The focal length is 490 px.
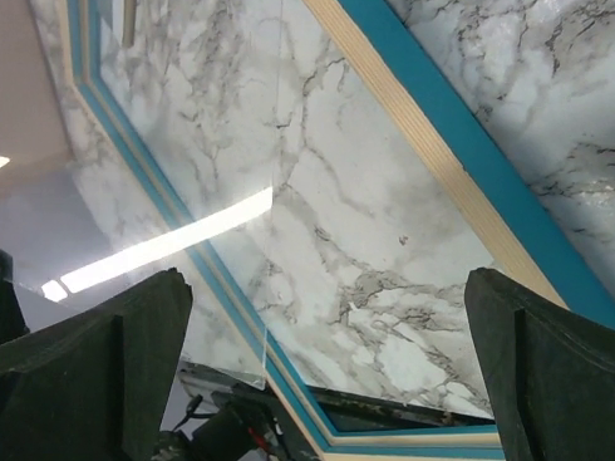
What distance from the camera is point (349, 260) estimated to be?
0.951 feet

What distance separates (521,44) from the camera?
0.15 metres

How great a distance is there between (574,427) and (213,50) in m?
0.28

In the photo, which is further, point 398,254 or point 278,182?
point 278,182

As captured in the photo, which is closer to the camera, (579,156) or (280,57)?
(579,156)

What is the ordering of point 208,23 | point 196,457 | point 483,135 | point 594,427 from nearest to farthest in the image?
point 594,427 → point 483,135 → point 208,23 → point 196,457

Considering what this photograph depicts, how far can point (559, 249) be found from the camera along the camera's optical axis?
0.545ft

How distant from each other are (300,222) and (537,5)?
0.20 meters

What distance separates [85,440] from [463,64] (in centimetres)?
15.7

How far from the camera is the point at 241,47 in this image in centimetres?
27.4

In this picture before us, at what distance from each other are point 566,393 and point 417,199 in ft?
0.48

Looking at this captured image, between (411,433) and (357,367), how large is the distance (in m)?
0.06

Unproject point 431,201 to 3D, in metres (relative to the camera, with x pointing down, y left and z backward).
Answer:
(-0.013, -0.055, -0.215)

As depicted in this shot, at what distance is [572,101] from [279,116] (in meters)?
0.17

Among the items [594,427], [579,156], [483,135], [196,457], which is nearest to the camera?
[594,427]

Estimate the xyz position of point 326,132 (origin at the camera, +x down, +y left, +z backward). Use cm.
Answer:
(-5.0, -1.0, -25.0)

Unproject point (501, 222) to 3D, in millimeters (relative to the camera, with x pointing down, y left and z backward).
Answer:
(-3, -66, -163)

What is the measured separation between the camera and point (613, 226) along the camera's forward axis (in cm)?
15.5

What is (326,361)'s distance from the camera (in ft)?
1.25

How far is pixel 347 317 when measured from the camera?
32.4 cm

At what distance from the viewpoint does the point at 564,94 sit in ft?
0.48

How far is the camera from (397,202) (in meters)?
0.23

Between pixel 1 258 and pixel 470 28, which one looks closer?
pixel 470 28
